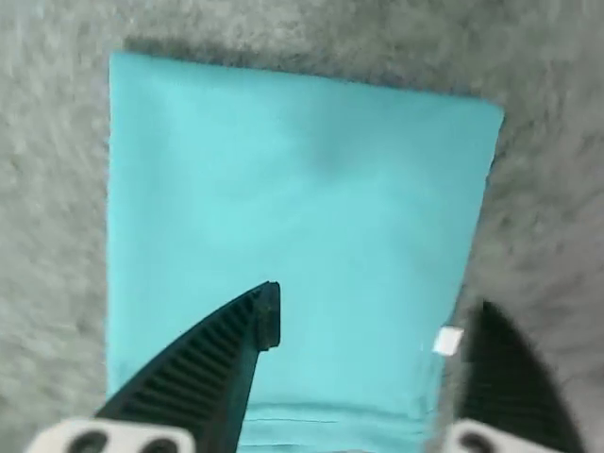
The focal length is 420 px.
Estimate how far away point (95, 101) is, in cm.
17.5
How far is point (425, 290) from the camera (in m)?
0.194
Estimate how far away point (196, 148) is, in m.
0.171
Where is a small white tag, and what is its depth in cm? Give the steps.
Pixel: (448, 340)
Endpoints: (442, 355), (453, 326)
Span in pixels = √((453 − 442)² + (355 − 326)²) = 31 px
True span ≈ 1.6 cm
Distance from the camera = focal length × true span / span in pixels = 420 × 1.6 / 31 = 21.7 cm
